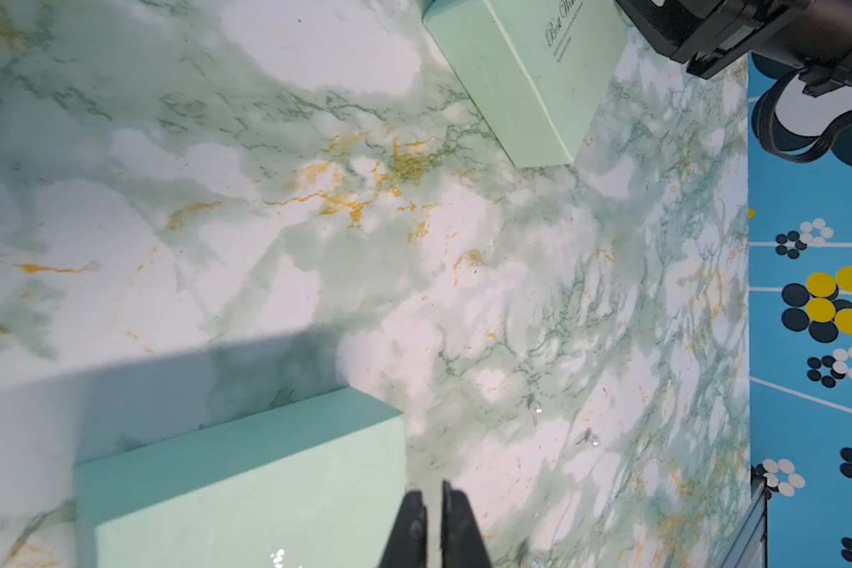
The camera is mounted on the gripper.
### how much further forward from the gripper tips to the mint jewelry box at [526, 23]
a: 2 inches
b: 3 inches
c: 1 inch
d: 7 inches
d

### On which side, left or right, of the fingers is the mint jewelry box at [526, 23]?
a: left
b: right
b

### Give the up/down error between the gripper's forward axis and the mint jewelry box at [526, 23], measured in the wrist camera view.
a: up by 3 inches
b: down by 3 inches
a

